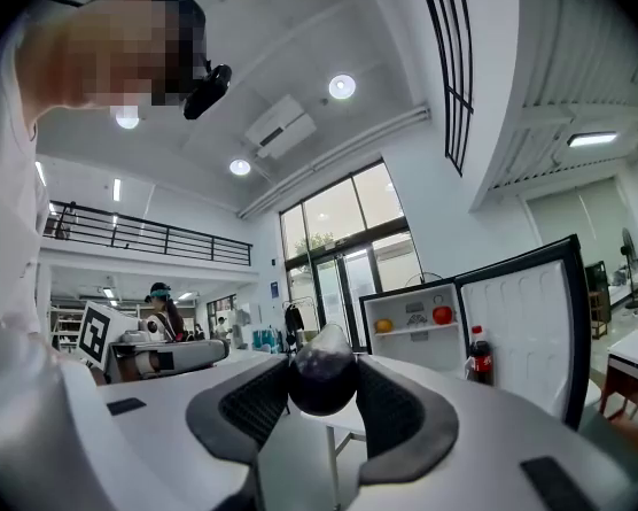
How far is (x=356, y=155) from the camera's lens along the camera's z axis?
12.836 feet

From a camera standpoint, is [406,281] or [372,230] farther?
[372,230]

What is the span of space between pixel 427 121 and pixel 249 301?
22.217 feet

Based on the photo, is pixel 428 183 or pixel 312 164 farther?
pixel 312 164

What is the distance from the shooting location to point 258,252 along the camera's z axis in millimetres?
5135

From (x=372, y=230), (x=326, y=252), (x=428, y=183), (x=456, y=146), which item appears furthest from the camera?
(x=326, y=252)

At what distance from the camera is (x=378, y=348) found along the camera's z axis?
678 mm

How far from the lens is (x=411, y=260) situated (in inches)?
129.00

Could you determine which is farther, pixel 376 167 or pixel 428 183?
pixel 376 167

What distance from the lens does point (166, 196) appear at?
3.522 meters

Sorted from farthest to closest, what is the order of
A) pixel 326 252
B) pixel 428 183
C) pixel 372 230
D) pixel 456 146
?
pixel 326 252 → pixel 372 230 → pixel 428 183 → pixel 456 146

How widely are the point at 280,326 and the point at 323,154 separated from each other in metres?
4.486

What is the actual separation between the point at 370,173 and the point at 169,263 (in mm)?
5259

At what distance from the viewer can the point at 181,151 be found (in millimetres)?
3350

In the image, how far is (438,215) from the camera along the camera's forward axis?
9.175ft

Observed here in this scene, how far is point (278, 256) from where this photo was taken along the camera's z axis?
4730 millimetres

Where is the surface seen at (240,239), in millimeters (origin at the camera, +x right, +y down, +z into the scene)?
(-2400, -509, 5022)

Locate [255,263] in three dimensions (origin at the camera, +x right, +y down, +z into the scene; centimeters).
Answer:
(-196.3, 23.5, 513.4)

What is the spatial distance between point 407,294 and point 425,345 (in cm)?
32.9

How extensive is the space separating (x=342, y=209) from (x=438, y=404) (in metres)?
4.453

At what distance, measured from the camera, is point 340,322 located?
3923 millimetres

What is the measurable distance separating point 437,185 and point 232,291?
20.628ft

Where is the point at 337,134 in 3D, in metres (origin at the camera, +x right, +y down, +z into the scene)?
(0.467, -3.077, 3.923)
